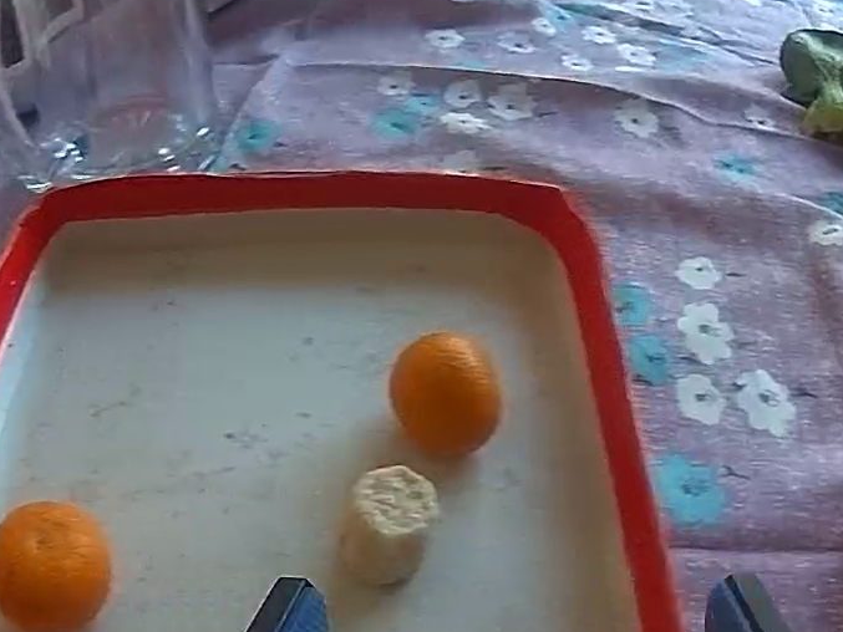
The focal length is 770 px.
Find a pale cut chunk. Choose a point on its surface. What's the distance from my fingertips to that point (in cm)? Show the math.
Where the fingertips would meet: pixel (517, 595), depth ≈ 13.1 cm
Pale cut chunk: pixel (387, 523), depth ≈ 18.2 cm
Forward = object depth - fingertip depth = 18.2 - 13.1 = 5.1 cm
Right of the fingertips ≈ -3.1 cm
Down from the fingertips ≈ -0.4 cm
Distance = √(forward² + right² + down²) = √(5.1² + (-3.1)² + (-0.4)²) = 6.0 cm
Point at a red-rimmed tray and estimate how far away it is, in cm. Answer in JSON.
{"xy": [604, 339], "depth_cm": 23.7}
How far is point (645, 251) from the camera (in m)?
0.306
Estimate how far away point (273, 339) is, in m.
0.247
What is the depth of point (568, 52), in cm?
41.3
